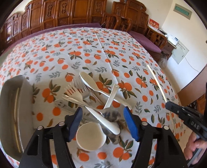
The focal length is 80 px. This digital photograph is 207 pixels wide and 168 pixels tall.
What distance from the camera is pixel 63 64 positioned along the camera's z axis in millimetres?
225

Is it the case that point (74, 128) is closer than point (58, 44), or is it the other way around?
point (74, 128)

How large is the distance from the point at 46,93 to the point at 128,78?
243mm

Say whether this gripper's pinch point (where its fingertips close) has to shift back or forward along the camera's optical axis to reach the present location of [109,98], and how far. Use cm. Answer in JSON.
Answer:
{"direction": "forward", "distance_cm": 3.8}

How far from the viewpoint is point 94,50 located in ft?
0.950

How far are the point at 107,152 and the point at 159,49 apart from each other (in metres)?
1.241

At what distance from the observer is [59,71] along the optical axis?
0.684 feet

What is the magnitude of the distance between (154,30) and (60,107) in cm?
165.4

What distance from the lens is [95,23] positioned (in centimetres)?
84.5

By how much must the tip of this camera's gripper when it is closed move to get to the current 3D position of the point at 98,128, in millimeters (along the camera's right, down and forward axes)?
(-10, 43, 10)

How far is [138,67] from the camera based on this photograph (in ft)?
0.951

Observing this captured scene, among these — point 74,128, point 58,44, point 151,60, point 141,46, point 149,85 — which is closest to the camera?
point 74,128

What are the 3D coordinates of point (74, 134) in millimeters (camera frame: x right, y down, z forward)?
(-33, 52, 75)

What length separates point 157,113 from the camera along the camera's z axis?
0.197 m

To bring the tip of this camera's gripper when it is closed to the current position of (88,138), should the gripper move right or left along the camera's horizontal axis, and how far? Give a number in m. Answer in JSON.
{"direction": "left", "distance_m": 0.027}

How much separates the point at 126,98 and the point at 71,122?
158 millimetres

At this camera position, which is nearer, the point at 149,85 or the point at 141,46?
the point at 149,85

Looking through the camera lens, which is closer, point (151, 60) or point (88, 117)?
point (88, 117)

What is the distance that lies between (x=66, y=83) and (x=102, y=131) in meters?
0.144

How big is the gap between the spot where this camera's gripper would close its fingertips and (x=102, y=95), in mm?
67

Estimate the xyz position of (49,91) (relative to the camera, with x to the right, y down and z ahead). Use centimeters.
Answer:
(-13.8, 0.9, 17.1)

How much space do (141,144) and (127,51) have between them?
37.9 centimetres

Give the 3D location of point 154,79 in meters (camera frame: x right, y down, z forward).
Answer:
(0.202, -0.032, 0.271)

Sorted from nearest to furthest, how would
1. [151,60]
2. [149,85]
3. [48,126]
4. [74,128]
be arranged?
1. [74,128]
2. [48,126]
3. [149,85]
4. [151,60]

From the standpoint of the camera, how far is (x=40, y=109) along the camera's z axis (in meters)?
0.142

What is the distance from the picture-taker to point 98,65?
24.7 centimetres

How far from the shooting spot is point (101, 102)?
18.5cm
